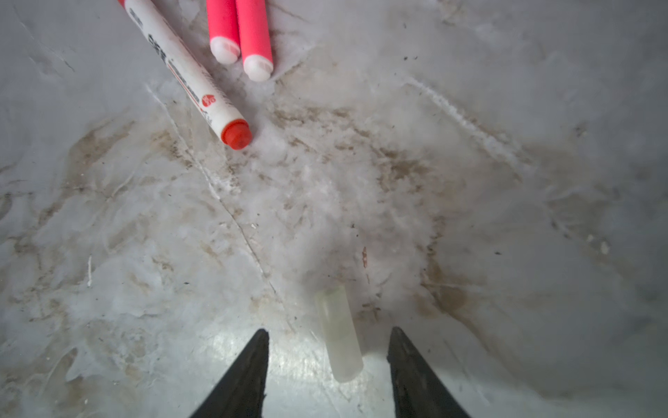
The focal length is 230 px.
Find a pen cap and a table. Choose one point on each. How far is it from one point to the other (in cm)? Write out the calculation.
Pen cap: at (339, 325), depth ~ 11.7 cm
Table: at (505, 217), depth ~ 10.4 cm
Offset across the image ~ 9.0 cm
Depth offset = 11.7 - 10.4 = 1.3 cm
Total distance = sqrt(offset across the image**2 + depth offset**2) = sqrt(9.0**2 + 1.3**2) = 9.1 cm
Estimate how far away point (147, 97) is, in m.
0.147
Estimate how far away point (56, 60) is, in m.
0.164
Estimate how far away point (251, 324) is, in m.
0.127
